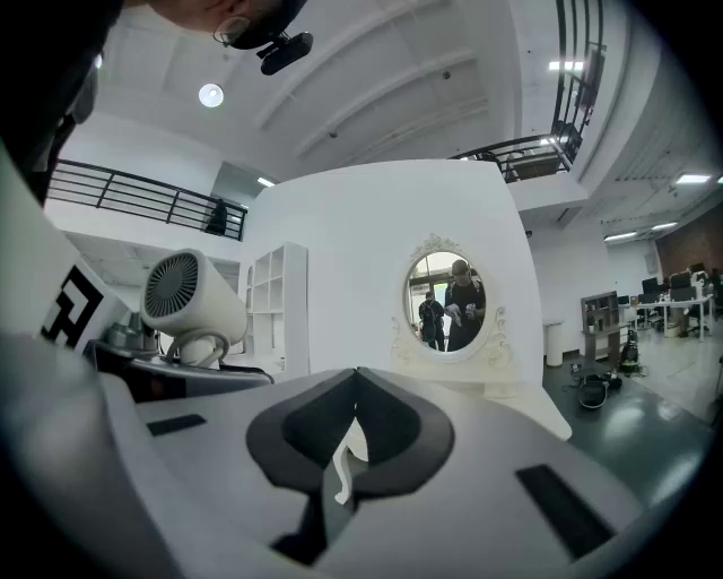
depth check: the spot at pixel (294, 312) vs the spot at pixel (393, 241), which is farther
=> The spot at pixel (294, 312).
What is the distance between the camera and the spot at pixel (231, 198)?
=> 369 centimeters.
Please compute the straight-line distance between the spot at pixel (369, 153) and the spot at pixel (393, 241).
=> 478 centimeters.
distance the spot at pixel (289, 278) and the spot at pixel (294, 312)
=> 30 centimeters.
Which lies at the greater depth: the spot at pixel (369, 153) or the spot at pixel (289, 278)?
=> The spot at pixel (369, 153).
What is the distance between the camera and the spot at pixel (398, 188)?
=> 111 centimeters.
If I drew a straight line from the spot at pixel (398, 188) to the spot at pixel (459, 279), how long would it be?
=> 76 centimeters.
